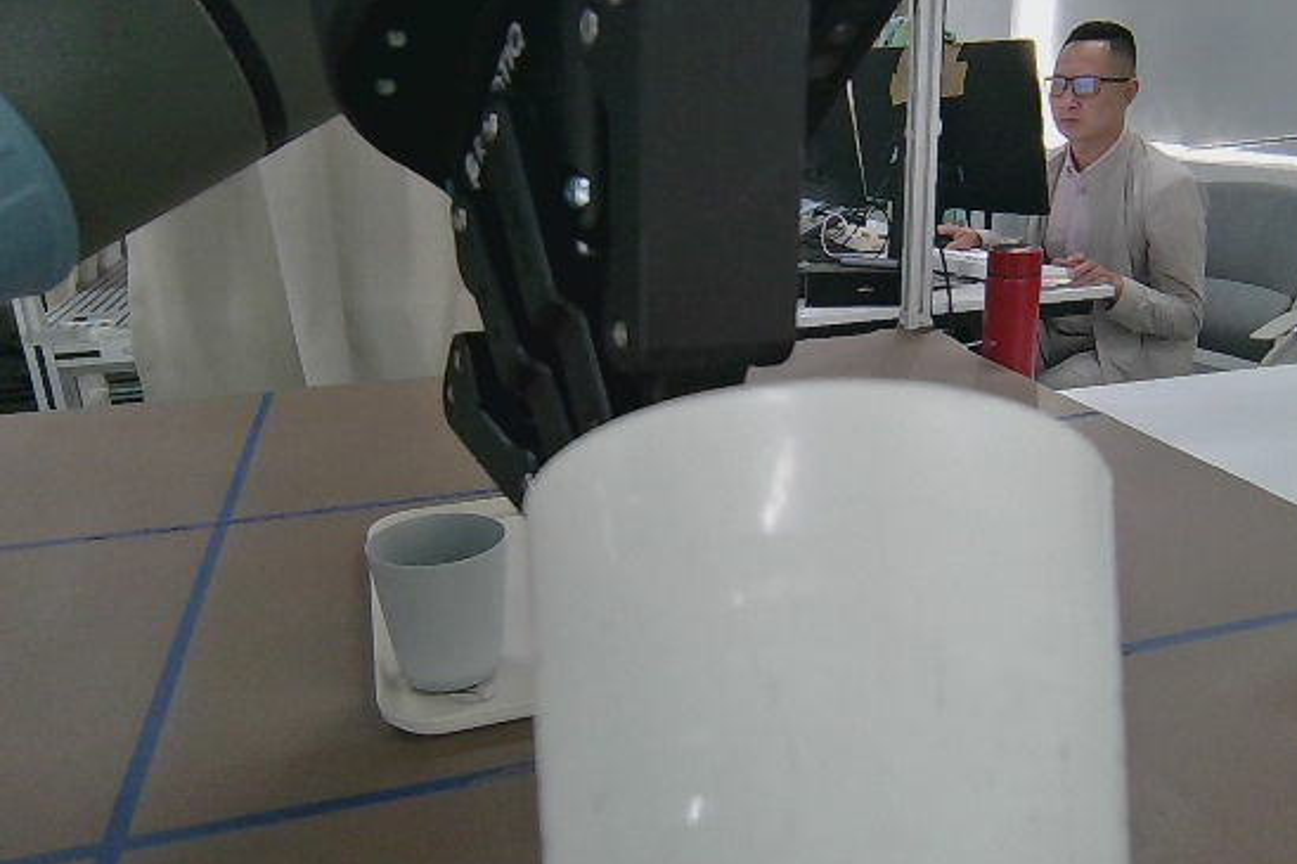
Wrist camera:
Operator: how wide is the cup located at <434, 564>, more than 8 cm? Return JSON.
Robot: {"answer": false}
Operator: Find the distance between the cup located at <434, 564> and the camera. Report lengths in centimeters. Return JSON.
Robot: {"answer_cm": 63.1}
